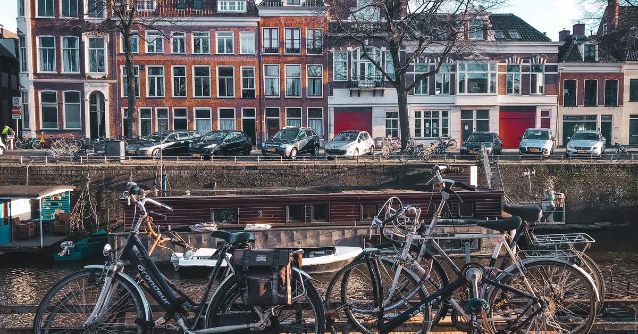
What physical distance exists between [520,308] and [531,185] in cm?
2074

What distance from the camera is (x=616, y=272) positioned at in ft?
54.1

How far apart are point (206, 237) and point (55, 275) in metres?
4.78

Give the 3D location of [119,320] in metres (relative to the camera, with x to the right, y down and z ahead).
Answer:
(-1.68, 1.29, 4.50)

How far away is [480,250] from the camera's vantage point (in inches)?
571

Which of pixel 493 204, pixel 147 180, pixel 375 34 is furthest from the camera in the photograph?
pixel 375 34

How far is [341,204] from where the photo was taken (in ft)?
58.6

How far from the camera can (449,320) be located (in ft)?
16.1

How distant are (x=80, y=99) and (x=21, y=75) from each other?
13.0 feet

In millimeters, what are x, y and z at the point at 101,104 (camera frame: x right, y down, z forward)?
(-14320, -4101, 35062)

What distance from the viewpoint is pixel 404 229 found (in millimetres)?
5172

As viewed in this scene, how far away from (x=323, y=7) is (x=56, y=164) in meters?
14.8

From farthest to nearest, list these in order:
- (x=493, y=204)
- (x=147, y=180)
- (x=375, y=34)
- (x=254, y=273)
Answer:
(x=375, y=34), (x=147, y=180), (x=493, y=204), (x=254, y=273)

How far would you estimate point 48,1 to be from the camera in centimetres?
3400

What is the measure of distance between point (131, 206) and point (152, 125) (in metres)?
18.7

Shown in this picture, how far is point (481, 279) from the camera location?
4.51 meters

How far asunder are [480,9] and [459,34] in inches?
58.6

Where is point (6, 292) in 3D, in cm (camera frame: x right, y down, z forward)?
(-885, 354, 1505)

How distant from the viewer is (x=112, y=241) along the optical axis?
670 inches

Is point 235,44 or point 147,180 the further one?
point 235,44

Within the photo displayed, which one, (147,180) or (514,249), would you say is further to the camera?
(147,180)

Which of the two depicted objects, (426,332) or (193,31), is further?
(193,31)

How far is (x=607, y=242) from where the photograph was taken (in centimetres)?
2083
